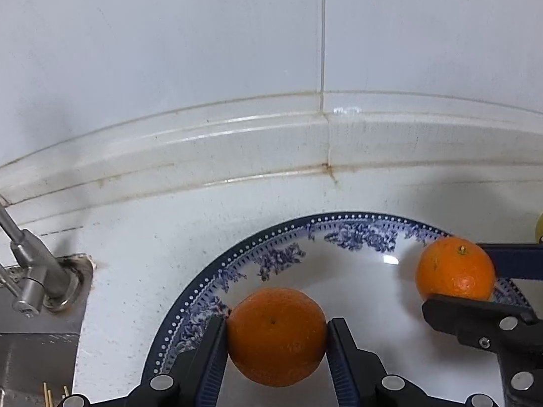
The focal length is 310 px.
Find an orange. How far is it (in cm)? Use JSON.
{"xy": [275, 328], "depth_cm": 10.2}
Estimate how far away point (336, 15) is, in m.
0.159
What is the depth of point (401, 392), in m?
0.070
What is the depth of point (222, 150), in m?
0.219
